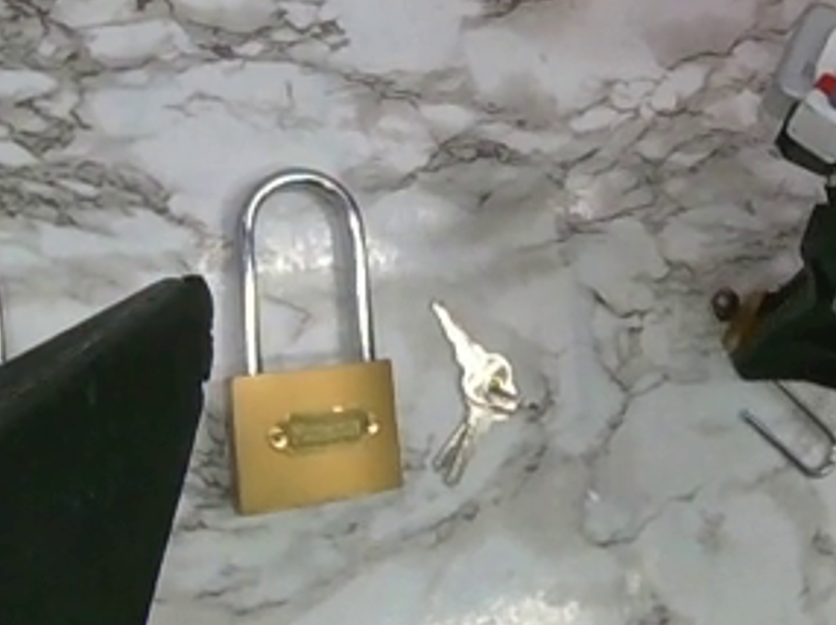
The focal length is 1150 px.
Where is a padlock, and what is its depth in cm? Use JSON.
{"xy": [314, 427], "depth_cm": 38.2}
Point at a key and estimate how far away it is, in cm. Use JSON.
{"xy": [489, 389], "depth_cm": 43.4}
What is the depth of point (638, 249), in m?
0.480
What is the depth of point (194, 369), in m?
0.146
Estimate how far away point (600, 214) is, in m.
0.474
